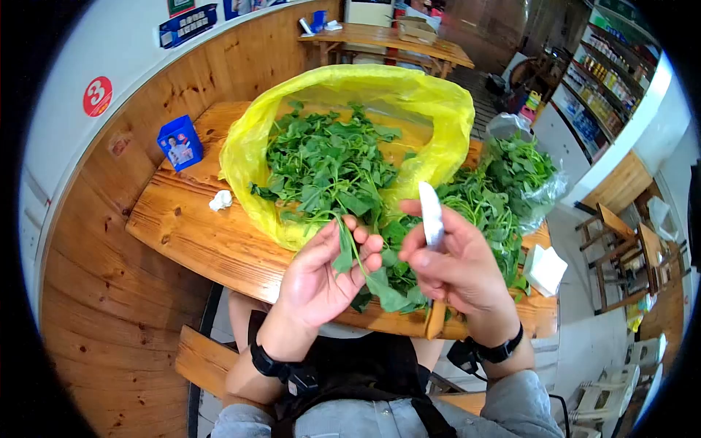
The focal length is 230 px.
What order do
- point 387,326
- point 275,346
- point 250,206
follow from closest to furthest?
point 275,346
point 387,326
point 250,206

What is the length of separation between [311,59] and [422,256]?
6.665 feet

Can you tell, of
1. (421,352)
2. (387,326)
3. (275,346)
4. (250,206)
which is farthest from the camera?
(421,352)

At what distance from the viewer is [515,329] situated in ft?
0.698

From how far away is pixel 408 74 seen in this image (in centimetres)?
44.0

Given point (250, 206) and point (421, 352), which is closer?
point (250, 206)

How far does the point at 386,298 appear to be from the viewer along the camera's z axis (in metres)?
0.197

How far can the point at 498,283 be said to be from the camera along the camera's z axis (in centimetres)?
19.1

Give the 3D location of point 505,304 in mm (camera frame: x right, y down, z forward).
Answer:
(157, 98, 197)

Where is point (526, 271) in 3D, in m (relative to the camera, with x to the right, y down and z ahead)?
(0.368, 0.124, 0.398)

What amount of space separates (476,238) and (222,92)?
105.5 cm

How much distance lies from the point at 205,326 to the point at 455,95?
1408mm

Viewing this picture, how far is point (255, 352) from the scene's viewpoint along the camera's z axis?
22.5cm

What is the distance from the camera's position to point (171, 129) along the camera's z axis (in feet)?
1.237

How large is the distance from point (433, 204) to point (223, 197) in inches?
17.45

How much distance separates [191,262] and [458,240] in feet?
1.618

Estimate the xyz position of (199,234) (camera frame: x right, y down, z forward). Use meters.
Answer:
(-0.356, 0.040, 0.391)

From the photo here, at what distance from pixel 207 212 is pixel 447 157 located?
519 mm

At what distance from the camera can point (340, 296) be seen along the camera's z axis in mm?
234

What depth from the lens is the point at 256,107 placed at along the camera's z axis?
411 mm

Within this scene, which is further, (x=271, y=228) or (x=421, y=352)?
(x=421, y=352)

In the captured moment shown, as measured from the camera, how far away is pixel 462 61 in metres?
1.081
